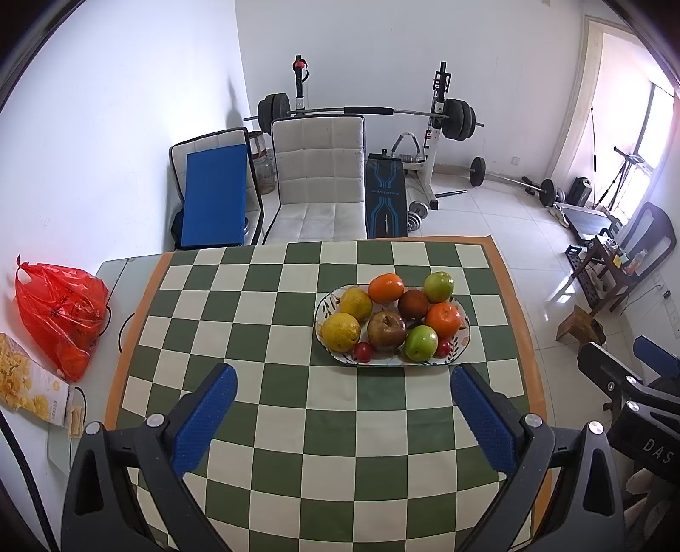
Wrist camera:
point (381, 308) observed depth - 0.45 meters
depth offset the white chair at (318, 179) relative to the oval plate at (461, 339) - 0.66 meters
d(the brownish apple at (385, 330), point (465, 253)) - 0.32 meters
